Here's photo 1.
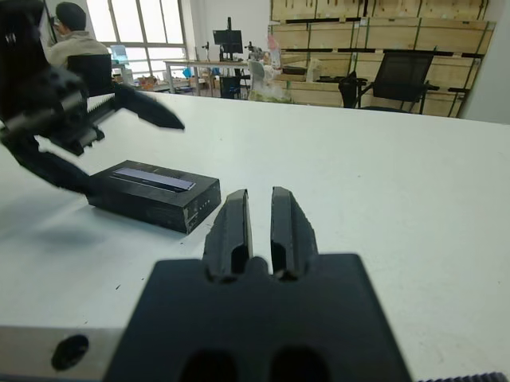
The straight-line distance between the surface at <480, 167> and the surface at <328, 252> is 0.29 m.
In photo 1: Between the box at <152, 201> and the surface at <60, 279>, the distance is 0.08 m.
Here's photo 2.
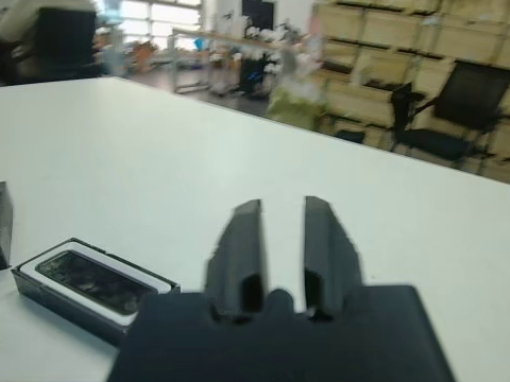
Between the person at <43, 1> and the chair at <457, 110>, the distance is 2.49 m.
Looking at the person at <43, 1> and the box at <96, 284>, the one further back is the person.
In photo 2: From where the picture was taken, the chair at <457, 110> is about 2.04 m away.
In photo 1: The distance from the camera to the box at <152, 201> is 0.19 m.
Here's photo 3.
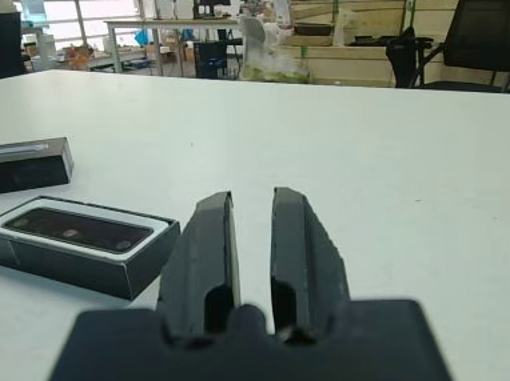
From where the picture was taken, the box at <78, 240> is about 0.21 m away.
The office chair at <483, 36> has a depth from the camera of 2.09 m.
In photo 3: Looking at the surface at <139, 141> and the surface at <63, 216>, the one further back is the surface at <139, 141>.
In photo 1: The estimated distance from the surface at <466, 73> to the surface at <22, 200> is 2.86 m.
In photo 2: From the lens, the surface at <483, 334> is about 0.23 m away.
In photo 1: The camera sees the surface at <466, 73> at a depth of 1.97 m.
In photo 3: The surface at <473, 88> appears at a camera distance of 2.07 m.
